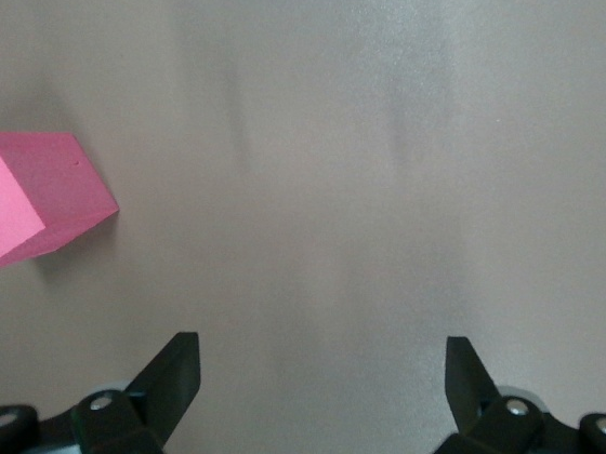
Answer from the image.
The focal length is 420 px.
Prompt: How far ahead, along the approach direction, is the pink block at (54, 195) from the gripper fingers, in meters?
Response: Close to 0.078 m.

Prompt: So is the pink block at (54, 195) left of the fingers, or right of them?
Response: left

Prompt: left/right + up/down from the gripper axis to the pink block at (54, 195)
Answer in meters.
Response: It's 0.158 m left and 0.058 m up in the gripper's frame.

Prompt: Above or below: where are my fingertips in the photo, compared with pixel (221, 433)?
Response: In the photo, the fingertips are above pixel (221, 433).

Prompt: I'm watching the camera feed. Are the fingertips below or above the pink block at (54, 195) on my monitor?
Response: In the picture, the fingertips are below the pink block at (54, 195).

